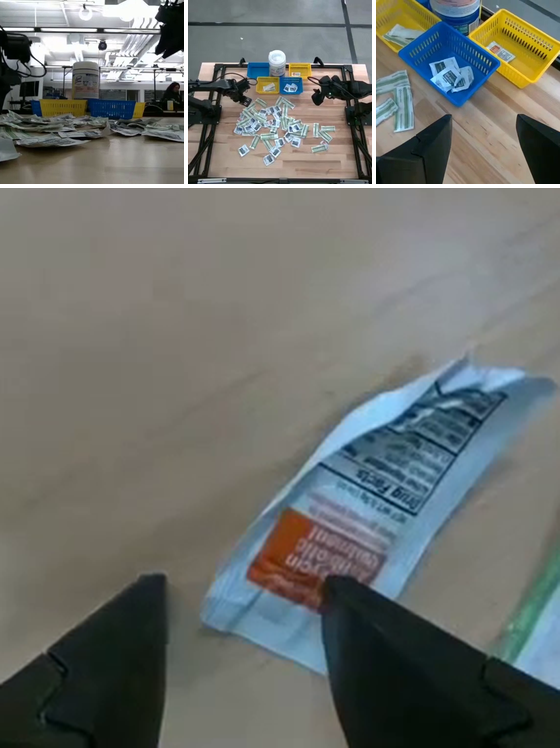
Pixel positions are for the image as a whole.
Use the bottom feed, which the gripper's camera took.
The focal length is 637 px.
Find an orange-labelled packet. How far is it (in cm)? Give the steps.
Location: (361, 516)
Endpoints: (260, 645), (473, 365)
Apparent size = √((473 − 260)² + (645 − 365)²) = 352 px
Real size ≈ 6.0 cm
Distance = focal length × real size ÷ apparent size = 637 × 6.0 ÷ 352 = 10.9 cm
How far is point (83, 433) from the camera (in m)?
0.105
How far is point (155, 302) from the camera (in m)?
0.101
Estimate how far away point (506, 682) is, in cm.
6.8
